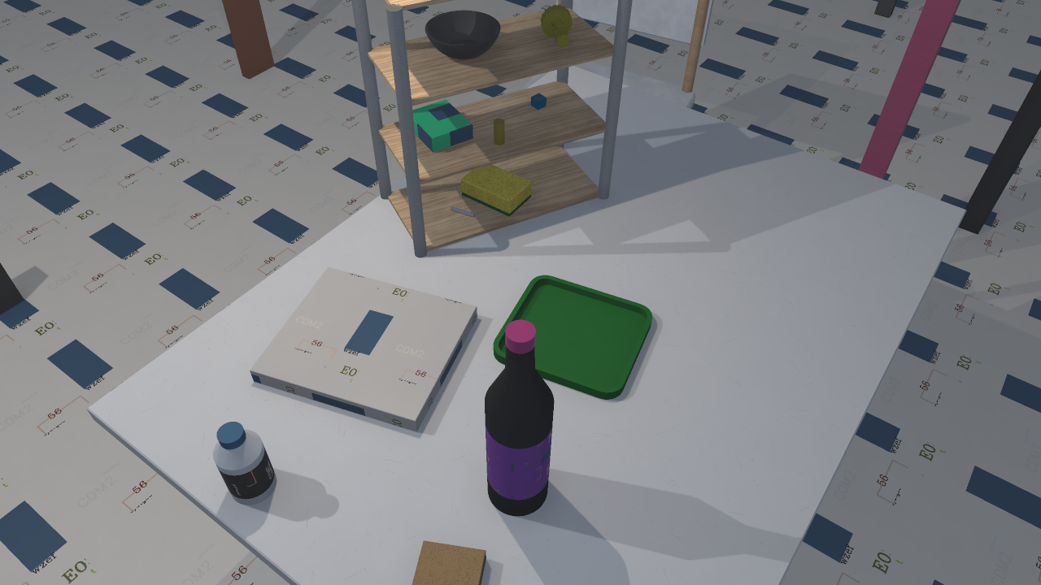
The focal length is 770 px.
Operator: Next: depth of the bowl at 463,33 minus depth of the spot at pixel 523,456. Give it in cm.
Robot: 34.5 centimeters
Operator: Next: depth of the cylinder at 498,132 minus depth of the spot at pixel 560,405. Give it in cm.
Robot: 16.3 centimeters
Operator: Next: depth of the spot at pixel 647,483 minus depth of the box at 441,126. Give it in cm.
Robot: -25.0 centimeters
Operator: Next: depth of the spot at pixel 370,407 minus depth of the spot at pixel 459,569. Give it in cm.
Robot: 15.1 centimeters
